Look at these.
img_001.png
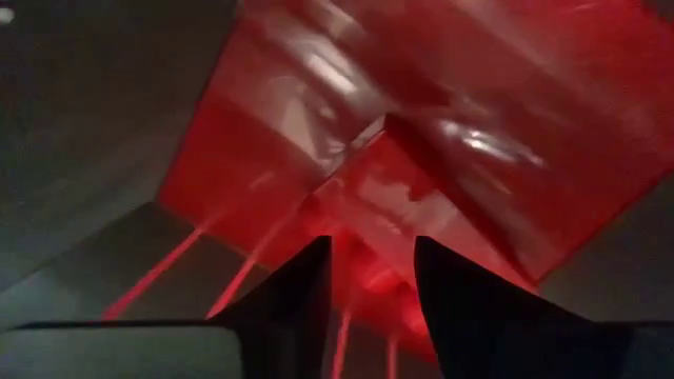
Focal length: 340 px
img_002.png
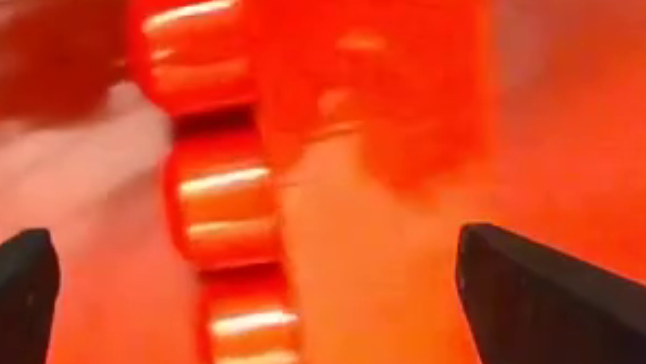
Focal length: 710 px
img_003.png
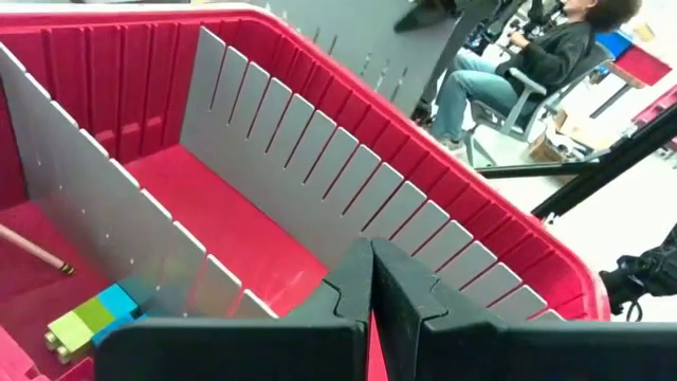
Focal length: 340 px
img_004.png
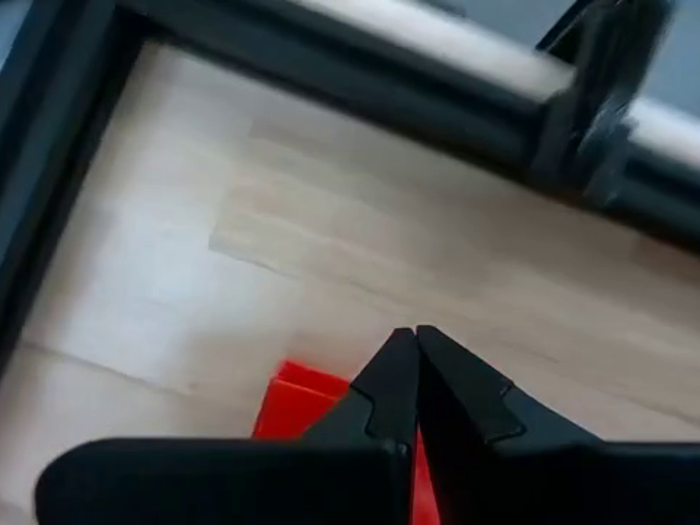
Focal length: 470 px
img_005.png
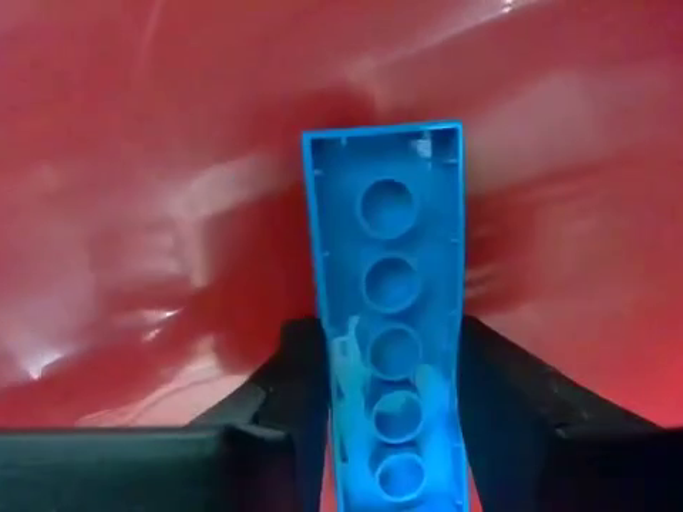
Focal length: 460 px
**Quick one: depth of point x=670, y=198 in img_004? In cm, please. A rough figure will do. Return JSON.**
{"result_cm": 13}

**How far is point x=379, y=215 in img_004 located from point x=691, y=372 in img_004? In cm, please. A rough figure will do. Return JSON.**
{"result_cm": 11}

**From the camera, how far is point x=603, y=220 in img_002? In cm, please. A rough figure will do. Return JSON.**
{"result_cm": 17}

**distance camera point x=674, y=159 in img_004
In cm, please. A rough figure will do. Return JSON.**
{"result_cm": 14}

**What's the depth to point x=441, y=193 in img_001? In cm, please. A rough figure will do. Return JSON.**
{"result_cm": 15}

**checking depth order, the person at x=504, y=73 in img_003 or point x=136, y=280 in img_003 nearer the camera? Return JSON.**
{"result": "point x=136, y=280 in img_003"}

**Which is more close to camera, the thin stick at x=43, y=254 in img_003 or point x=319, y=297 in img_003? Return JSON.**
{"result": "point x=319, y=297 in img_003"}

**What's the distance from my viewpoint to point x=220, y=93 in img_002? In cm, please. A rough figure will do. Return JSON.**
{"result_cm": 12}

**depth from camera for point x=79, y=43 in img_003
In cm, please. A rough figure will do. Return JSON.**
{"result_cm": 29}

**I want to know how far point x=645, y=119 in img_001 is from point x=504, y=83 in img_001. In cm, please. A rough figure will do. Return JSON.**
{"result_cm": 6}

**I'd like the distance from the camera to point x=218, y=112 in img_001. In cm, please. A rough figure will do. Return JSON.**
{"result_cm": 16}

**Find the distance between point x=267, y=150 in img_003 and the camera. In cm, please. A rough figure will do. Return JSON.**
{"result_cm": 42}

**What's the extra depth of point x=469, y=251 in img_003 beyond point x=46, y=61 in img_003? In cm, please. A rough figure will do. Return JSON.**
{"result_cm": 9}

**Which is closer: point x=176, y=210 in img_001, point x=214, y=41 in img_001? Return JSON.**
{"result": "point x=214, y=41 in img_001"}

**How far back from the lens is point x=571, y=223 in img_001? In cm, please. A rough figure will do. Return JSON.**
{"result_cm": 16}

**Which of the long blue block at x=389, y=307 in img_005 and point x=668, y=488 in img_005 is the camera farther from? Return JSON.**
{"result": "long blue block at x=389, y=307 in img_005"}

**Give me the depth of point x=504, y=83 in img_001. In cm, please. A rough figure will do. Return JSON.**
{"result_cm": 14}

